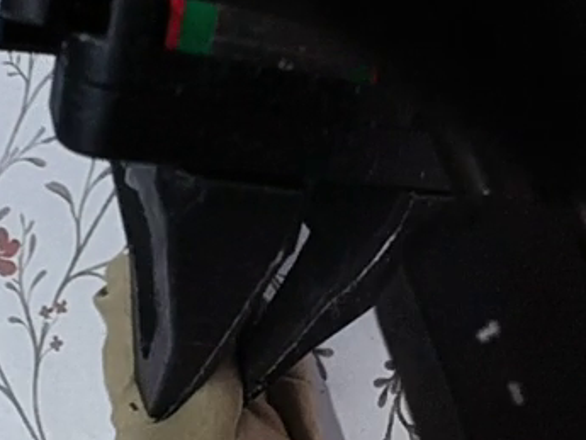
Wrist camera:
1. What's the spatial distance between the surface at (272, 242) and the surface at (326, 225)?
~1.5 centimetres
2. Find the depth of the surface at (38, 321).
~16.1 centimetres
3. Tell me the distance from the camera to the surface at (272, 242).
~8.4 centimetres
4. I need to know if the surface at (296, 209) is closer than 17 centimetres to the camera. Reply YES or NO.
YES
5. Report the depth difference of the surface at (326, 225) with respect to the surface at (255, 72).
~2.9 centimetres
